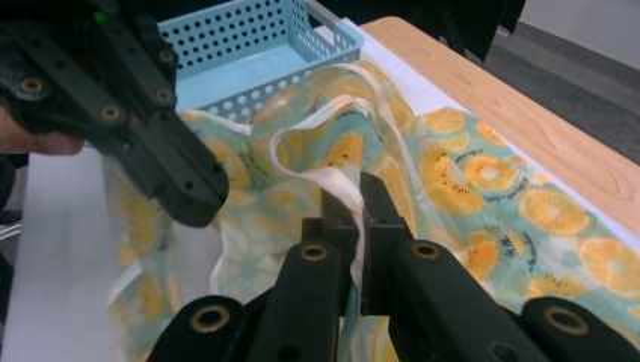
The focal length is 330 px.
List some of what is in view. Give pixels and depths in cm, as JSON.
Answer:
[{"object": "basket", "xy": [257, 46], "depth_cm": 49.9}]

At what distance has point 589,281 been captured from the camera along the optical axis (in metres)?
0.24

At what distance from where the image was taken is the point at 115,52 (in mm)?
126

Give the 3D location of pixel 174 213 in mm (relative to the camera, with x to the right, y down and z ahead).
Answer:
(-52, 12, 116)

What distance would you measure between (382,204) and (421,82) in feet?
1.26

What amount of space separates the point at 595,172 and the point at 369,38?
0.34 meters

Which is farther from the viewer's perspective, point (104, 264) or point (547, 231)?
point (104, 264)

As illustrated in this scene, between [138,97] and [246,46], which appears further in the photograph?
[246,46]

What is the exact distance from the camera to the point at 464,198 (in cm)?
28.9

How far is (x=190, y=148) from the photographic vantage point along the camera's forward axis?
0.12m

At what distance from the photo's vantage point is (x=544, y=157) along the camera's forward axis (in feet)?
1.15

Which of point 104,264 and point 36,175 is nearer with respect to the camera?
point 104,264

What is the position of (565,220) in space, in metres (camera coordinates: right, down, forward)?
(0.204, 0.034, 0.270)

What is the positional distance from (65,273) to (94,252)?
2.8 cm

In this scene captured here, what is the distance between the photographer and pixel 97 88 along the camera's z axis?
0.11 metres

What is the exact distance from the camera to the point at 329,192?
0.311 feet

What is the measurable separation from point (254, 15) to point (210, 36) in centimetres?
7.0

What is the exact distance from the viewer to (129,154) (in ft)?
0.37
